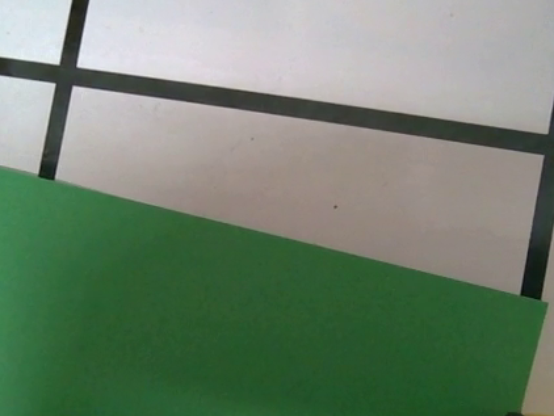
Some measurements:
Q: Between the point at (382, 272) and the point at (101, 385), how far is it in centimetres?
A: 6.1 cm
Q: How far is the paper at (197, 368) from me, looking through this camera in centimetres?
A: 10.0 cm
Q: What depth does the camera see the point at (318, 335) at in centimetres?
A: 10.0 cm
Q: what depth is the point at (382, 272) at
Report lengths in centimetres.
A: 10.0 cm
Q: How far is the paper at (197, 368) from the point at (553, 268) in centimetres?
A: 7.1 cm
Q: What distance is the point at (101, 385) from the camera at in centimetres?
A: 10.1 cm
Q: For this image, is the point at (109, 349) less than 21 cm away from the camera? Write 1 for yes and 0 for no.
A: 1
